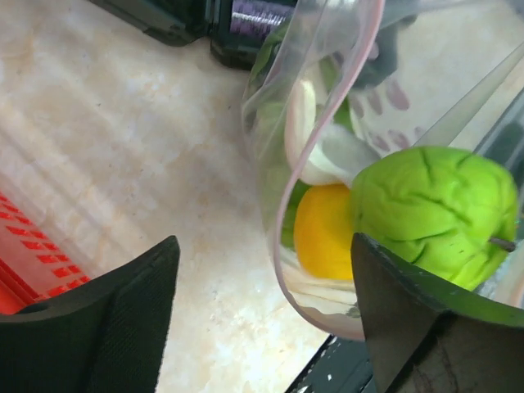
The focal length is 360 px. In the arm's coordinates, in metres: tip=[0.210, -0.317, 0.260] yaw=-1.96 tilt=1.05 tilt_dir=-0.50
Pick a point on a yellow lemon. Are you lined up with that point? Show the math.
Yellow lemon: at (323, 225)
Where the gripper would land if lowered straight down: (222, 252)
Error right in the image ≈ 0.033 m
Error up in the image ≈ 0.010 m
Image right, in the arm's axes = (cos(yaw), sin(yaw)) = (cos(-1.96), sin(-1.96)) = (-0.379, -0.925)
Image up, in the arm's axes = (-sin(yaw), cos(yaw)) = (0.925, -0.379)
Move = error right · image right + error up · image up = 0.033 · (-0.379, -0.925) + 0.010 · (0.925, -0.379) = (-0.003, -0.034) m
New position = tip + move = (0.210, -0.317) + (-0.003, -0.034) = (0.207, -0.351) m
Length of the move = √((-0.003)² + (-0.034)²) = 0.034 m
Lined up (within 0.02 m)? 0.034 ≥ 0.02, so no
